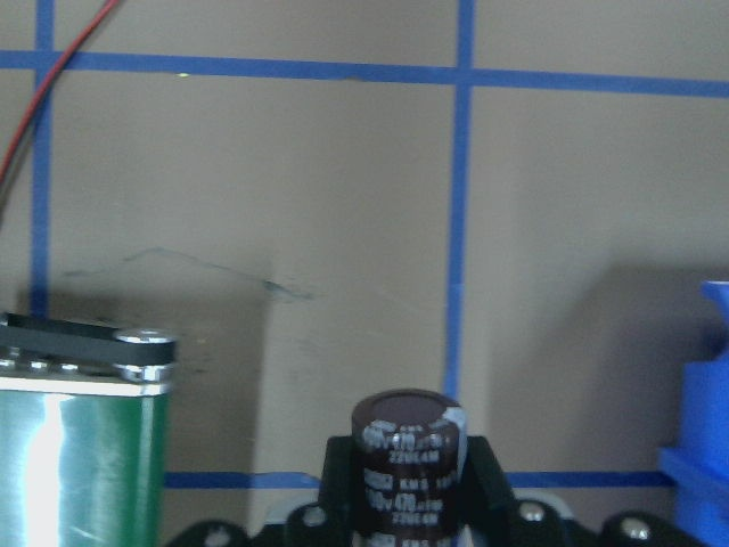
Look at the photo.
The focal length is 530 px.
<question>What is the distance between the camera and the spot at (x=469, y=204)? No need to be exact. Use a full sentence.</question>
<answer>The distance between the lens and the spot at (x=469, y=204) is 30 centimetres.</answer>
<question>Please compute the straight-line distance between the spot at (x=469, y=204) and the spot at (x=313, y=56). No need to be exact. Use a full sentence.</question>
<answer>The spot at (x=469, y=204) and the spot at (x=313, y=56) are 12 centimetres apart.</answer>
<question>Estimate the distance from the camera to the spot at (x=357, y=391). No need to be exact. Use a full sentence.</question>
<answer>The spot at (x=357, y=391) is at a depth of 31 centimetres.</answer>
<question>Is the spot at (x=313, y=56) further back in the scene than the spot at (x=42, y=336)?</question>
<answer>yes</answer>
<question>Can you tell how far the spot at (x=240, y=136) is from the camera? No need to be exact. Use a full sentence.</question>
<answer>From the viewpoint of this photo, the spot at (x=240, y=136) is 29 centimetres away.</answer>
<question>Kindly provide the distance between the spot at (x=240, y=136) and the spot at (x=598, y=157). No need to be exact. Use a full sentence.</question>
<answer>The straight-line distance between the spot at (x=240, y=136) and the spot at (x=598, y=157) is 21 centimetres.</answer>
